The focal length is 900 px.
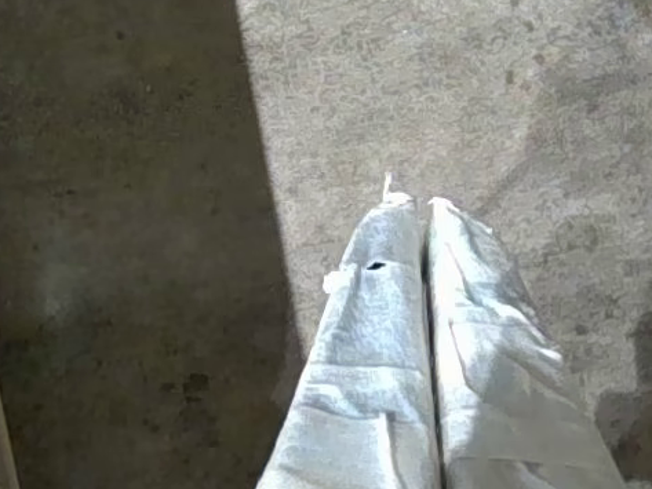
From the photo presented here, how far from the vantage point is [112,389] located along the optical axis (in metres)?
0.568

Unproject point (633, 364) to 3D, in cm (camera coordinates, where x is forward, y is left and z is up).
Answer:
(55.0, -19.1, -7.5)

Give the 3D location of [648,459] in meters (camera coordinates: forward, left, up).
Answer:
(0.554, -0.203, -0.136)

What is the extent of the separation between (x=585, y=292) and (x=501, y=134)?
0.111 metres

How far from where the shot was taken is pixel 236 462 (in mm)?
567

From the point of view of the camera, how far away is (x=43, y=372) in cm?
57.0

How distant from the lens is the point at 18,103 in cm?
56.2

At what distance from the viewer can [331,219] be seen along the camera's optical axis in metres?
0.555

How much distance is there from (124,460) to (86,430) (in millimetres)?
32

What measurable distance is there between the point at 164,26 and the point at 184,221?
0.120 m

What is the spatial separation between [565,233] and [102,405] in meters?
0.311

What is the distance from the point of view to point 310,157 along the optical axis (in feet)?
1.820

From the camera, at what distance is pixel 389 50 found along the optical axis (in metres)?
0.549

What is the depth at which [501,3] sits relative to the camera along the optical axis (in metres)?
0.544

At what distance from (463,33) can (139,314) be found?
266 millimetres

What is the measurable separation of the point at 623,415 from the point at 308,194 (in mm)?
241

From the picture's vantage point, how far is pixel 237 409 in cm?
56.5

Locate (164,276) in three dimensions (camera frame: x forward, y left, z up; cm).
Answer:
(56.3, 10.2, -2.1)
